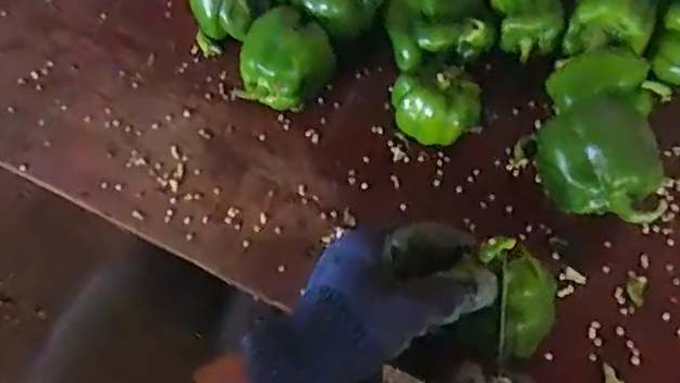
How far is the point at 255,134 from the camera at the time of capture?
1.754 feet

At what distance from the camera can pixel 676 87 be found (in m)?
0.54

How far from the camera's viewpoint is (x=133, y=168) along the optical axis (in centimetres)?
51.6

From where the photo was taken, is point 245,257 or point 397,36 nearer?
point 245,257

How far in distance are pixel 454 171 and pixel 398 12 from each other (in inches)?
5.51

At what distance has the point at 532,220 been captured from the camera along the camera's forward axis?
0.48 meters

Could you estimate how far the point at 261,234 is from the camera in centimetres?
48.6

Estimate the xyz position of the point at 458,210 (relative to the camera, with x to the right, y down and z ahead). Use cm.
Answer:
(9.0, 1.4, 49.2)

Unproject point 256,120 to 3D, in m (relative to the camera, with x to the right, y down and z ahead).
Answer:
(-0.071, -0.060, 0.541)

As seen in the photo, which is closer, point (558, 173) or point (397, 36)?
point (558, 173)

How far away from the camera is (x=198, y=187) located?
507 millimetres

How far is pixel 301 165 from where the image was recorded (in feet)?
1.70

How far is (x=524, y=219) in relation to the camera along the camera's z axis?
48.6 cm

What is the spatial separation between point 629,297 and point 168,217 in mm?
338

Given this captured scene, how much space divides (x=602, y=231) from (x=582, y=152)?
0.08 metres

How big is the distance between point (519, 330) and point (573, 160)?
0.415 ft

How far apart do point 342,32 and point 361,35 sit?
18 mm

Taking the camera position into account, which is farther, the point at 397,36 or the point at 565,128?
the point at 397,36

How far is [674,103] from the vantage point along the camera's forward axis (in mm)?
531

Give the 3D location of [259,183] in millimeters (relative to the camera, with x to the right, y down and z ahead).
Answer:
(-64, -7, 510)

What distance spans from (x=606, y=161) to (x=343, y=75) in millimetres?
219
